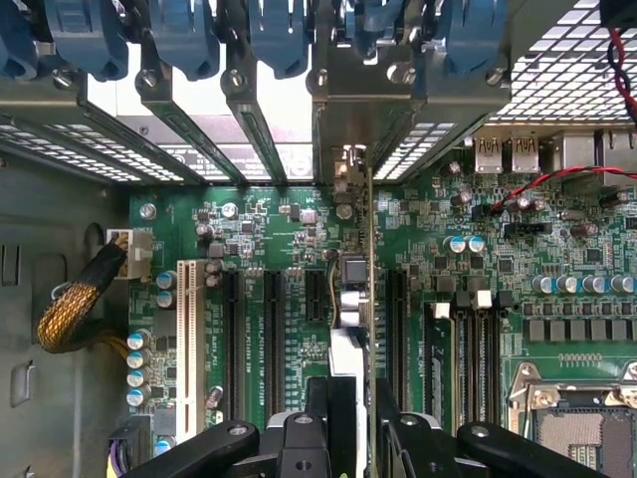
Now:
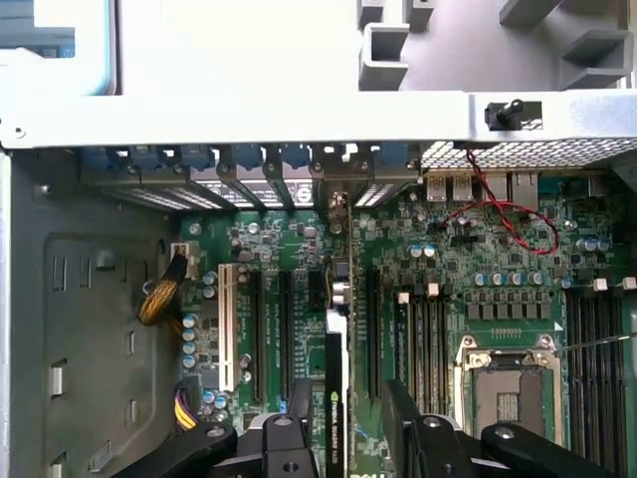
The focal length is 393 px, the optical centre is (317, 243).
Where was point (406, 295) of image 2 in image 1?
[445, 306]
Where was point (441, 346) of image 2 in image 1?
[490, 377]
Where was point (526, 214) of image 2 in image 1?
[612, 194]
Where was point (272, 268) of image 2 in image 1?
[255, 266]
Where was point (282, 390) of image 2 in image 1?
hidden
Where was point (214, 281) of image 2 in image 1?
[172, 284]
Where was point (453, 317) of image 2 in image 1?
[506, 337]
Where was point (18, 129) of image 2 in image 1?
out of view
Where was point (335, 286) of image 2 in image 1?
[345, 296]
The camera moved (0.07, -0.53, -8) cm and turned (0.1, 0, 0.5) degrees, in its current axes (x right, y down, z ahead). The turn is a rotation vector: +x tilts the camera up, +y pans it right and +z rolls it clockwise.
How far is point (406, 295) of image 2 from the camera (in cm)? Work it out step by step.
In image 1: (445, 306)
Lens distortion: small
With the camera's turn undone = (445, 306) rotated by (-0.1, 0, -0.5) degrees = (446, 306)
Disparity in x = 446 - 406 = 40 px
Pixels from centre = 446 - 317 = 129 px
Depth = (focal length × move right - pixels from centre × move ahead) / disparity = (393 × 0.07 - 129 × (-8)) / 40 = (27.51 - (-1032)) / 40 = 1059.51 / 40 = 26.5 cm
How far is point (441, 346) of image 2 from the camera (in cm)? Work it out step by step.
In image 1: (490, 377)
Lens distortion: small
With the camera's turn undone = (490, 377) rotated by (-0.1, 0, -0.5) degrees = (491, 376)
Disparity in x = 491 - 441 = 50 px
Pixels from centre = 491 - 317 = 174 px
Depth = (focal length × move right - pixels from centre × move ahead) / disparity = (393 × 0.07 - 174 × (-8)) / 50 = (27.51 - (-1392)) / 50 = 1419.51 / 50 = 28.4 cm
